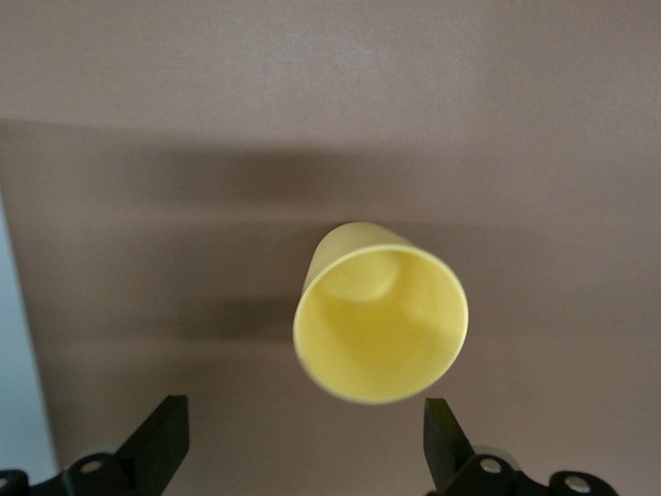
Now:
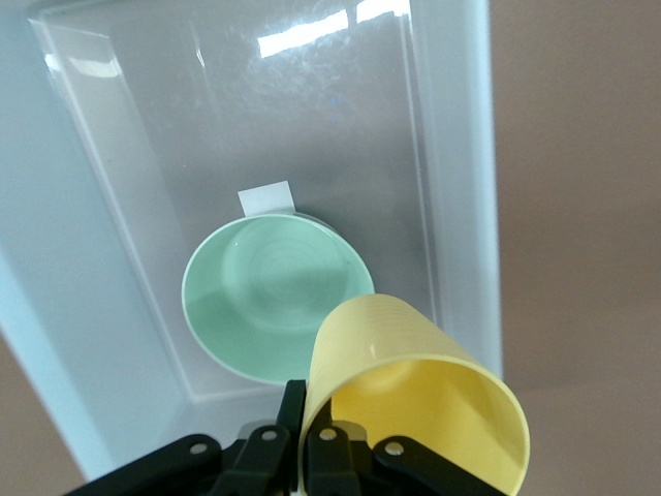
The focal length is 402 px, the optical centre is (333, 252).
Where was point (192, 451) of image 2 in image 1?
on the gripper
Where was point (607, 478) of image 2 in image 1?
out of view
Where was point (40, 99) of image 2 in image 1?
out of view
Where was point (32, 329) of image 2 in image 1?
out of view
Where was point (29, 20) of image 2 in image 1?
out of view
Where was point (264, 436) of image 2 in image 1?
on the gripper
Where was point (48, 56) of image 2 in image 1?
out of view
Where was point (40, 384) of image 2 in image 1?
out of view
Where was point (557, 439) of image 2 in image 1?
out of view
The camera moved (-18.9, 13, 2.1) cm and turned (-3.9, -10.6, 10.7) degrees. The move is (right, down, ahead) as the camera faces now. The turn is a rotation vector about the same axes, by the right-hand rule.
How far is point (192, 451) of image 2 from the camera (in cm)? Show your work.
In image 1: it moves with the camera, so can't triangulate
Depth by eye ≈ 10.7 cm
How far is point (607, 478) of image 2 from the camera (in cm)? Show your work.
In image 1: out of view, so can't triangulate
Depth by eye ≈ 36.4 cm
